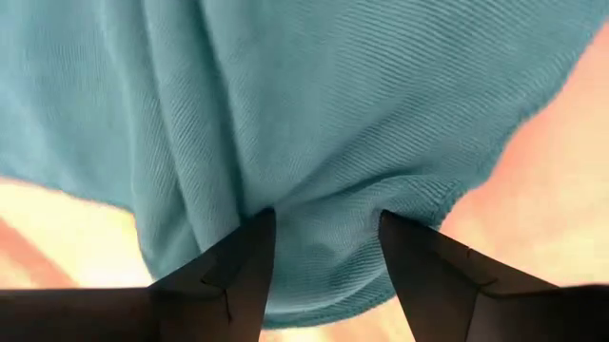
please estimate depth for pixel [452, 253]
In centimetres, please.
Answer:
7.1 centimetres
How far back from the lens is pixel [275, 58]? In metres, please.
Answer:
0.096 metres
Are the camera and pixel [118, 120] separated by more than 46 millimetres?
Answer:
Yes
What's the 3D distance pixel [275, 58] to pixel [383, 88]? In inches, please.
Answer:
1.4 inches
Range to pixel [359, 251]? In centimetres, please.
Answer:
11.3 centimetres
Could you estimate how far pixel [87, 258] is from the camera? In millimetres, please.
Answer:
145 millimetres
